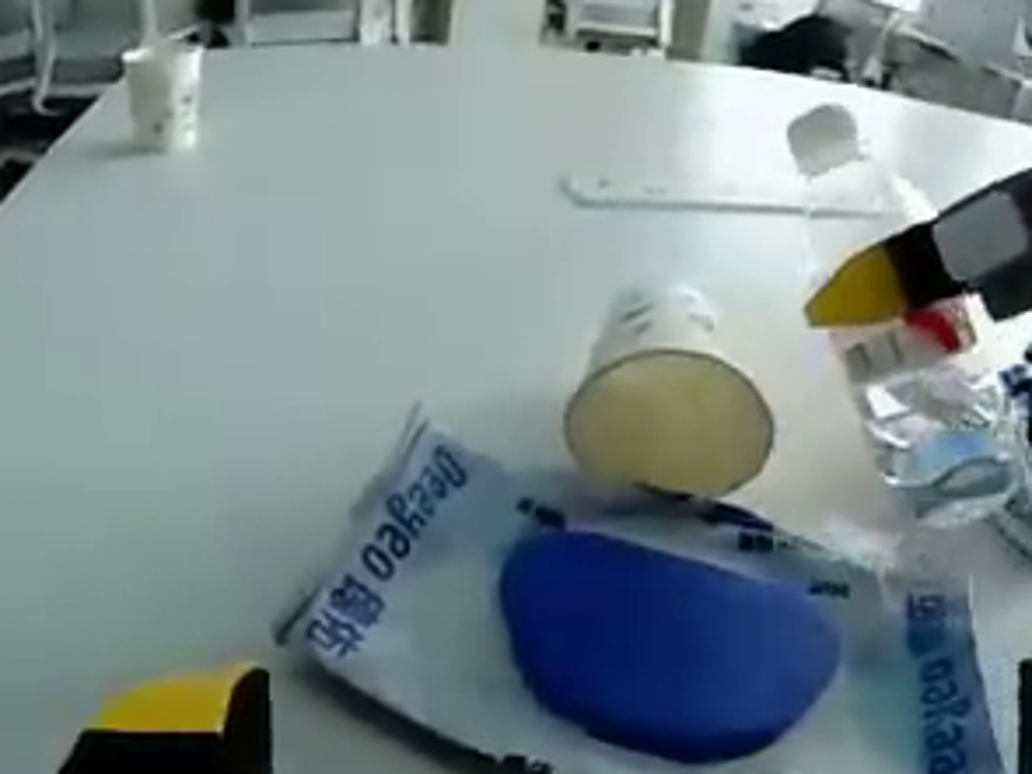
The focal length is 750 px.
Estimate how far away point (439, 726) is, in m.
0.176
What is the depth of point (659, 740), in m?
0.183
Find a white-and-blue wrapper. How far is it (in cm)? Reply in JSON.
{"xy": [893, 747], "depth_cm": 19.0}
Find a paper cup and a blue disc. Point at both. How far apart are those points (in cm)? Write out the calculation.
Paper cup: at (662, 415), depth ≈ 25.8 cm
Blue disc: at (683, 660), depth ≈ 20.8 cm
Difference in the image plane ≈ 7.0 cm
Depth difference = 25.8 − 20.8 = 5.0 cm
Distance = √(difference in the image plane² + depth difference²) = √(7.0² + 5.0²) = 8.6 cm
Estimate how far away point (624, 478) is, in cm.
26.9
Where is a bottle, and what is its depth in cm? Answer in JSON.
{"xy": [935, 408], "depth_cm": 23.8}
